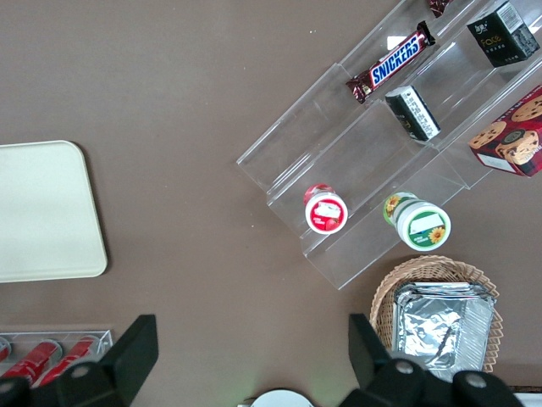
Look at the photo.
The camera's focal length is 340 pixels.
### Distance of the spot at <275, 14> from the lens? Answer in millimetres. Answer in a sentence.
From the lens, the spot at <275, 14> is about 527 mm away.

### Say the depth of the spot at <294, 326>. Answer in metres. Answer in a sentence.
Looking through the camera, the spot at <294, 326> is about 0.671 m away.

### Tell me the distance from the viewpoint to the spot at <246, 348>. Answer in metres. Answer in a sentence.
The z-distance from the camera to the spot at <246, 348> is 0.687 m.

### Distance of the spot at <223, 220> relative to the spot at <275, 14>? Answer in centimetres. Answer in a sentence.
The vector from the spot at <275, 14> to the spot at <223, 220> has a length of 35.1 cm.

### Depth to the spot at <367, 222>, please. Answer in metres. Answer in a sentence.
The camera sees the spot at <367, 222> at a depth of 0.557 m.

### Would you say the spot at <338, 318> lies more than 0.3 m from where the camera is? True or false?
true

